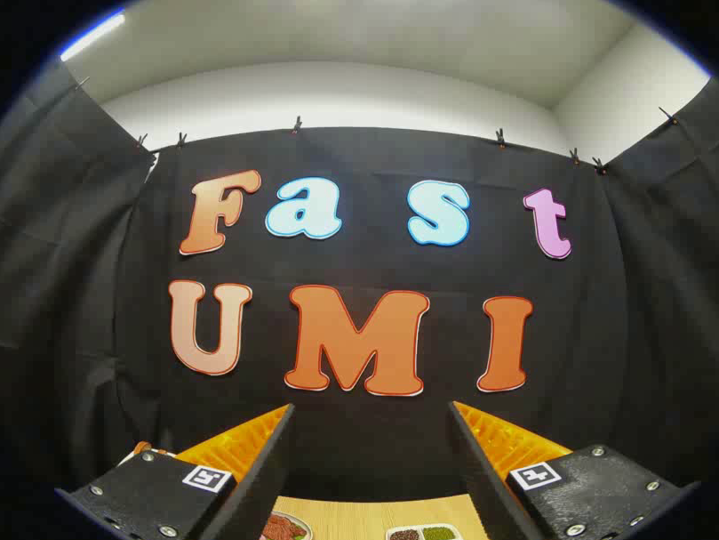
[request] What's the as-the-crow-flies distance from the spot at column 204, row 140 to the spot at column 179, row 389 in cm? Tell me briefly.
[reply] Roughly 106.4 centimetres.
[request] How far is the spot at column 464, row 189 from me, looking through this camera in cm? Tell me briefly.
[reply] It's 82.9 centimetres away.
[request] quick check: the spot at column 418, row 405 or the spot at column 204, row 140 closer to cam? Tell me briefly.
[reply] The spot at column 418, row 405, it seems.
